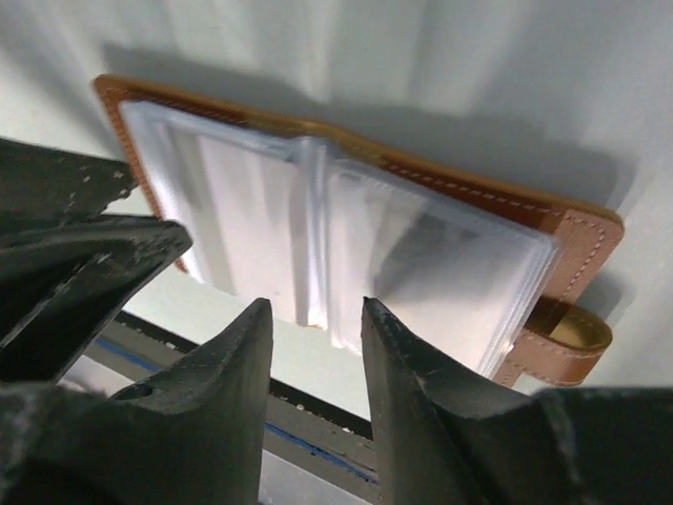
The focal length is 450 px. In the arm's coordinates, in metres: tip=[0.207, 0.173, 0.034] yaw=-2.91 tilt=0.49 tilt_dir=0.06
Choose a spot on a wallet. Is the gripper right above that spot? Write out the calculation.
Wallet: at (561, 342)
Where the gripper would land: (332, 282)
Gap right in the picture ≈ 0.071 m
Gap up in the picture ≈ 0.013 m (measured in the arm's xy plane; from this camera angle, the point appears below the landing spot)
Picture right, in the arm's axes = (cos(yaw), sin(yaw)) = (cos(-2.91), sin(-2.91)) = (-0.973, -0.230)
Picture up, in the arm's axes = (-sin(yaw), cos(yaw)) = (0.230, -0.973)
Move = gap right * picture right + gap up * picture up = 0.071 * (-0.973, -0.230) + 0.013 * (0.230, -0.973) = (-0.066, -0.029) m
Goal = tip + move = (0.207, 0.173) + (-0.066, -0.029) = (0.141, 0.144) m
Distance to move = sqrt((-0.066)^2 + (-0.029)^2) = 0.072 m
Lined up (within 0.02 m)? 0.072 >= 0.02, so no
